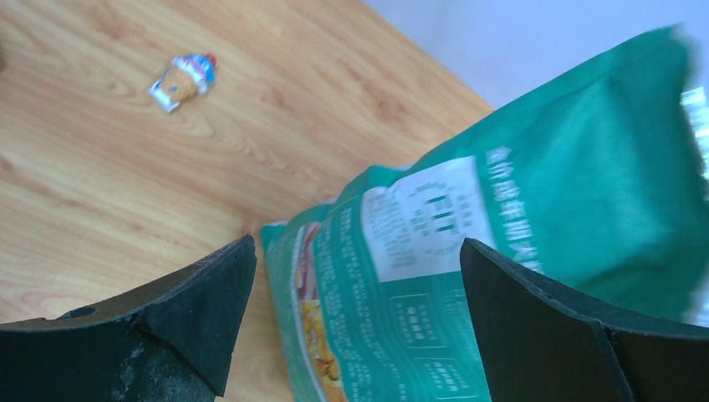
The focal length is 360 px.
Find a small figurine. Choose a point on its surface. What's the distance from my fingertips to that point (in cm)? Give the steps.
Where the fingertips would meet: pixel (357, 246), depth ≈ 14.9 cm
Small figurine: pixel (186, 79), depth ≈ 37.0 cm
Forward = object depth - fingertip depth = 37.0 - 14.9 = 22.1 cm
Right of the fingertips ≈ -17.9 cm
Down from the fingertips ≈ -14.6 cm
Distance = sqrt(forward^2 + right^2 + down^2) = sqrt(22.1^2 + (-17.9)^2 + (-14.6)^2) = 32.0 cm
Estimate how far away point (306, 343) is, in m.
0.27
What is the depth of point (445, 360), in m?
0.19
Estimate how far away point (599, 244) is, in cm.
14.0
